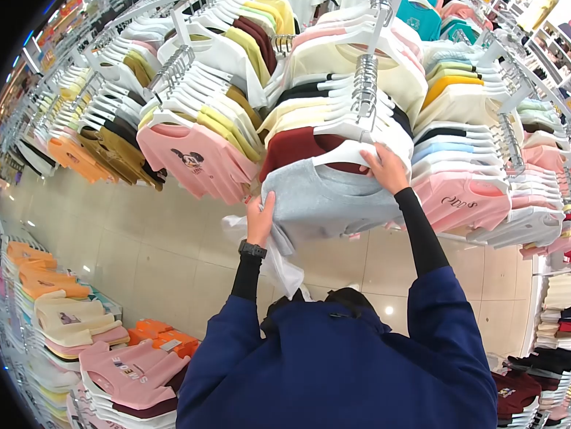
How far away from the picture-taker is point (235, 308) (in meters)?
0.44

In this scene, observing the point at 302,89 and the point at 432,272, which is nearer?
the point at 432,272

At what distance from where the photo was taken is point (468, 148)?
49.8 centimetres

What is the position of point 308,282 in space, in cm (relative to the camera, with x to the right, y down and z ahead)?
(15.0, 46.8, 148.6)

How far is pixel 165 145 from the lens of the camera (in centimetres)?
71.0

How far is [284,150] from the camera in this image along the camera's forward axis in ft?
1.93

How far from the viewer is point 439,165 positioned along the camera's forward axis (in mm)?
548

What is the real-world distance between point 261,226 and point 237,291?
15.2cm

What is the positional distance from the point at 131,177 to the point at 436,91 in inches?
64.35

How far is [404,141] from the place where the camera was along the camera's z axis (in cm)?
56.8

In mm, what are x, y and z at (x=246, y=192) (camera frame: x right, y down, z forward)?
(-181, -98, 1016)

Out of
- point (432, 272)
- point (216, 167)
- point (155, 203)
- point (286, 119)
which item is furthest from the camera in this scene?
point (155, 203)

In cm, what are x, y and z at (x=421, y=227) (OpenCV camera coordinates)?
(25.2, 2.3, 36.4)

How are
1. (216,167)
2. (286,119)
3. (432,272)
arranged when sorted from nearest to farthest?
(432,272), (286,119), (216,167)

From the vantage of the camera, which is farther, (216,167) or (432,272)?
(216,167)

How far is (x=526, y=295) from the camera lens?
4.480 ft

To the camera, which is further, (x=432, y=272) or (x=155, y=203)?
(x=155, y=203)

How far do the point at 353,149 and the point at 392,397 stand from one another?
44.3cm

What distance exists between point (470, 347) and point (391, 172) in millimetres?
359

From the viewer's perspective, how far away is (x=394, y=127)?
22.17 inches

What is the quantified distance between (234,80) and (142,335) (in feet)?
4.92

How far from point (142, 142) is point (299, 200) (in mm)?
657

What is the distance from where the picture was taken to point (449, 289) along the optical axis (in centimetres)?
30.7
